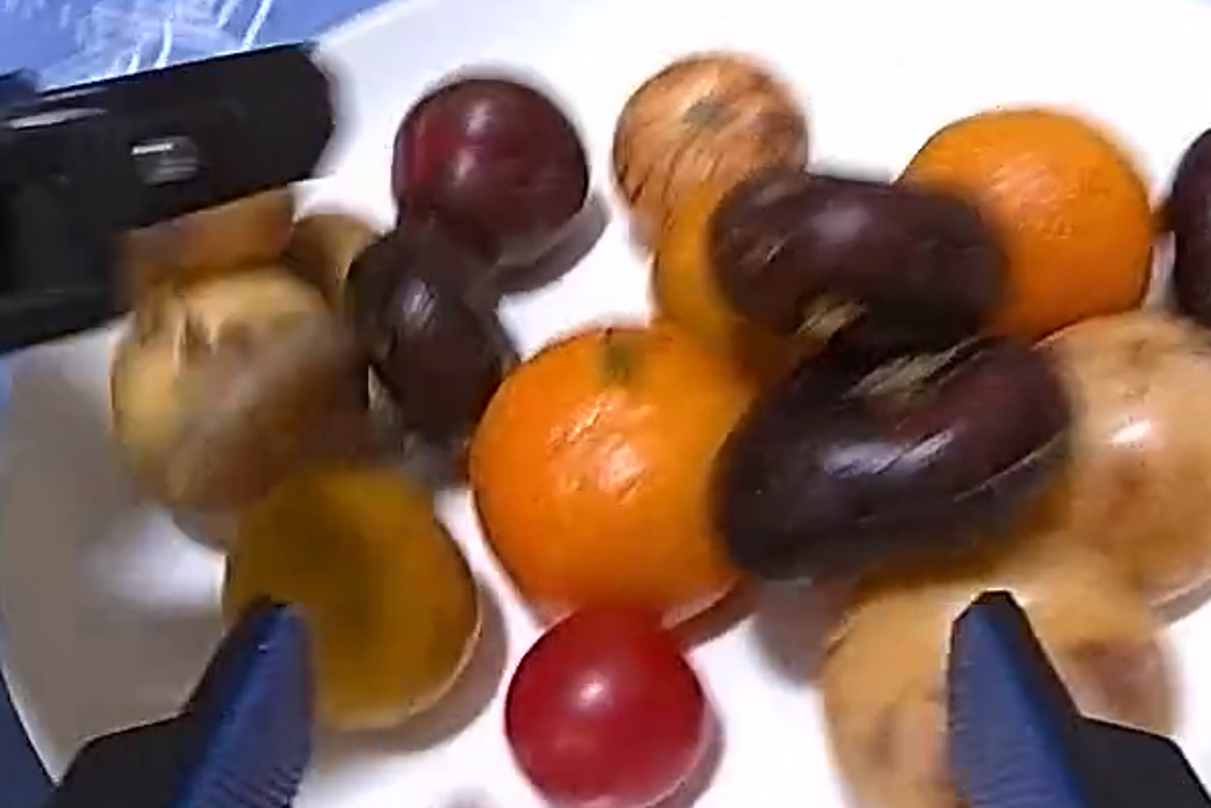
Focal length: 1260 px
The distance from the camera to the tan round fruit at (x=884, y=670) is 0.14 m.
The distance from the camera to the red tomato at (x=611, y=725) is 0.15 m.
